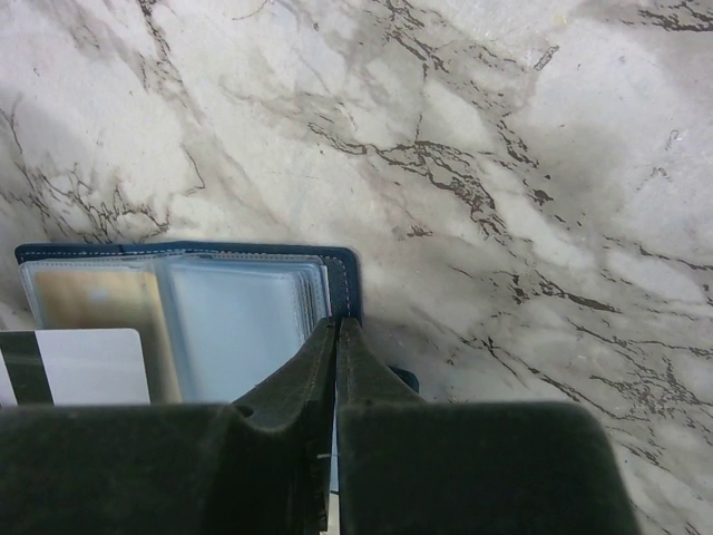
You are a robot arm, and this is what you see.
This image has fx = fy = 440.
Tell me which of the point at <392, 467> and the point at <686, 439> sits nearer to the lens.
A. the point at <686, 439>
B. the point at <392, 467>
B. the point at <392, 467>
So how much further back is the point at <433, 217> than the point at <363, 391>, then?
A. 2.4 centimetres
B. 1.3 centimetres
C. 4.6 centimetres
D. 0.7 centimetres
C. 4.6 centimetres
How far off is the point at <686, 269> from whoever took this picture?
A. 5.2 centimetres
B. 10.8 centimetres
B. 10.8 centimetres
What is the distance between the camera and the point at <226, 96>?
A. 14.7 centimetres
B. 27.0 centimetres
A. 14.7 centimetres
Check whether the distance from the camera to the point at <108, 55> is below 8.4 centimetres.
A. No
B. Yes
A. No
